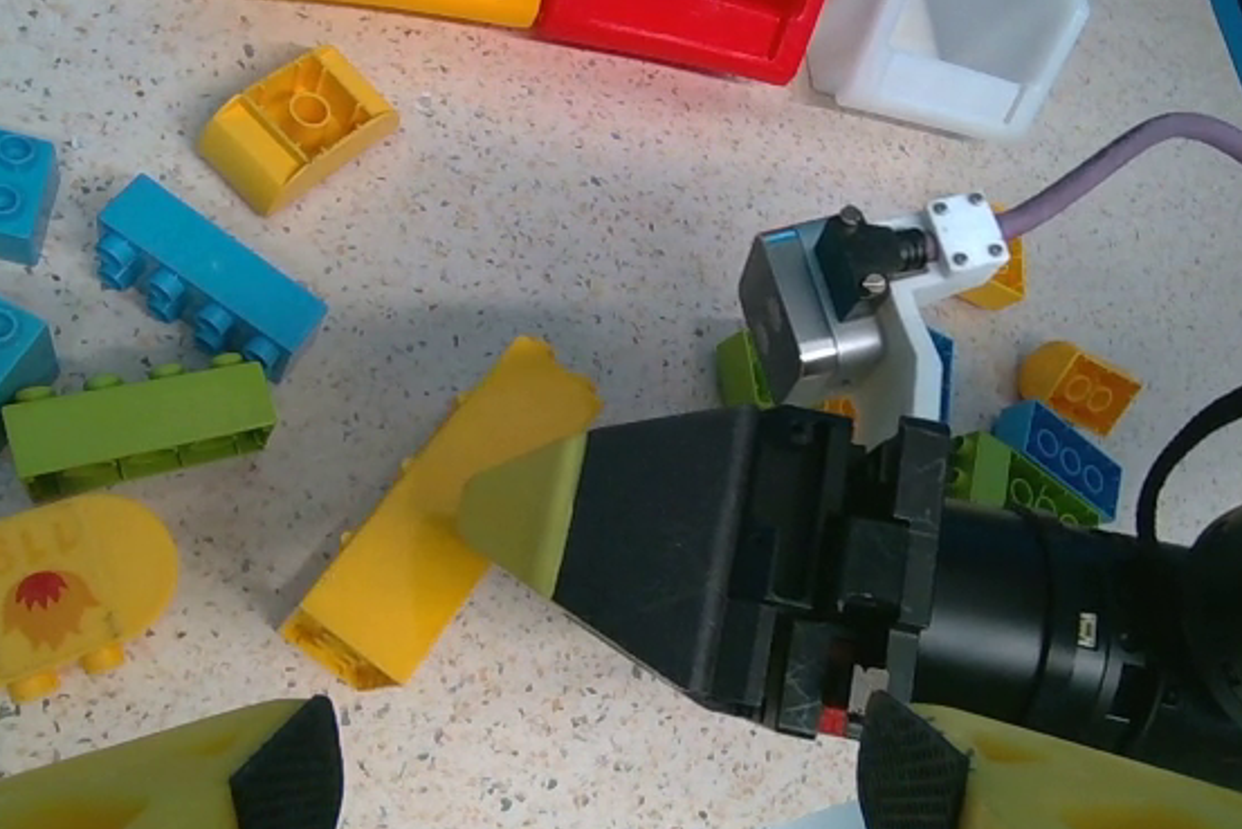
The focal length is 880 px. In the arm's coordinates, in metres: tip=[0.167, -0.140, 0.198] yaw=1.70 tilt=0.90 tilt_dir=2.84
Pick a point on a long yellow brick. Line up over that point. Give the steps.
Long yellow brick: pixel (423, 547)
Going straight down, the gripper lands at: (303, 723)
Error right in the picture ≈ 0.023 m
Error up in the picture ≈ 0.050 m
Picture right, in the arm's axes = (cos(yaw), sin(yaw)) = (cos(1.70), sin(1.70)) = (-0.129, 0.992)
Picture up, in the arm's axes = (-sin(yaw), cos(yaw)) = (-0.992, -0.129)
Move = error right × picture right + error up × picture up = 0.023 × (-0.129, 0.992) + 0.050 × (-0.992, -0.129) = (-0.053, 0.016) m
Target = tip + move = (0.167, -0.140) + (-0.053, 0.016) = (0.114, -0.124) m
Distance to move = √((-0.053)² + 0.016²) = 0.055 m
Already lined up (within 0.02 m)? 0.055 ≥ 0.02, so no
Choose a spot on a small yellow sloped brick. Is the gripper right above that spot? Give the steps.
Small yellow sloped brick: pixel (299, 122)
Going straight down, the gripper lands at: (303, 723)
Error right in the picture ≈ -0.027 m
Error up in the picture ≈ 0.184 m
Picture right, in the arm's axes = (cos(yaw), sin(yaw)) = (cos(1.70), sin(1.70)) = (-0.129, 0.992)
Picture up, in the arm's axes = (-sin(yaw), cos(yaw)) = (-0.992, -0.129)
Move = error right × picture right + error up × picture up = -0.027 × (-0.129, 0.992) + 0.184 × (-0.992, -0.129) = (-0.179, -0.051) m
Target = tip + move = (0.167, -0.140) + (-0.179, -0.051) = (-0.012, -0.191) m
Distance to move = √((-0.179)² + (-0.051)²) = 0.186 m
Lined up (within 0.02 m)? 0.186 ≥ 0.02, so no
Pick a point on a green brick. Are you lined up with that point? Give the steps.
Green brick: pixel (138, 421)
Going straight down, the gripper lands at: (303, 723)
Error right in the picture ≈ -0.056 m
Error up in the picture ≈ 0.076 m
Picture right, in the arm's axes = (cos(yaw), sin(yaw)) = (cos(1.70), sin(1.70)) = (-0.129, 0.992)
Picture up, in the arm's axes = (-sin(yaw), cos(yaw)) = (-0.992, -0.129)
Move = error right × picture right + error up × picture up = -0.056 × (-0.129, 0.992) + 0.076 × (-0.992, -0.129) = (-0.068, -0.065) m
Target = tip + move = (0.167, -0.140) + (-0.068, -0.065) = (0.099, -0.205) m
Distance to move = √((-0.068)² + (-0.065)²) = 0.094 m
Lined up (within 0.02 m)? 0.094 ≥ 0.02, so no
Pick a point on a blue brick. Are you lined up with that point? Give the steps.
Blue brick: pixel (209, 277)
Going straight down, the gripper lands at: (303, 723)
Error right in the picture ≈ -0.045 m
Error up in the picture ≈ 0.120 m
Picture right, in the arm's axes = (cos(yaw), sin(yaw)) = (cos(1.70), sin(1.70)) = (-0.129, 0.992)
Picture up, in the arm's axes = (-sin(yaw), cos(yaw)) = (-0.992, -0.129)
Move = error right × picture right + error up × picture up = -0.045 × (-0.129, 0.992) + 0.120 × (-0.992, -0.129) = (-0.113, -0.060) m
Target = tip + move = (0.167, -0.140) + (-0.113, -0.060) = (0.054, -0.200) m
Distance to move = √((-0.113)² + (-0.060)²) = 0.128 m
Lined up (within 0.02 m)? 0.128 ≥ 0.02, so no
